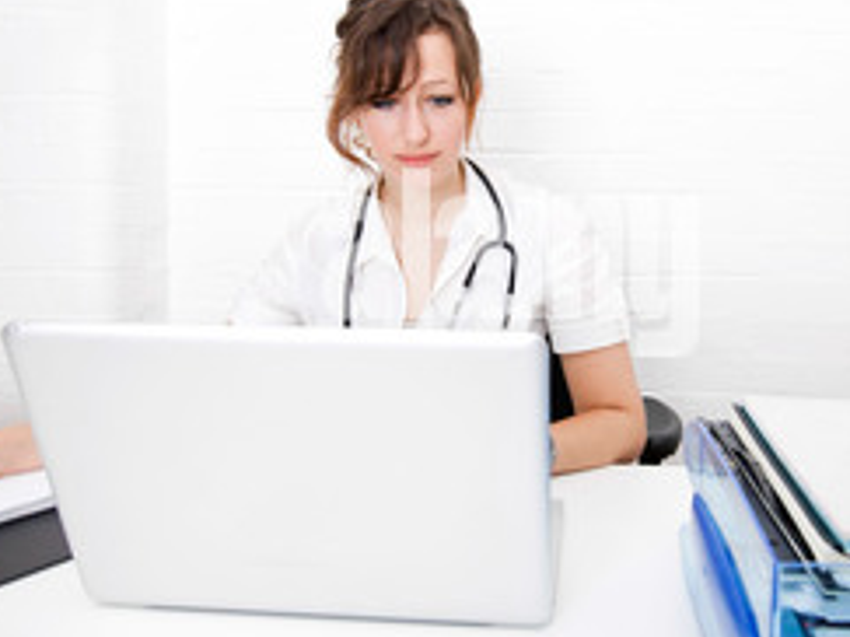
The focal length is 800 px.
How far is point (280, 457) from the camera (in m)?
0.56
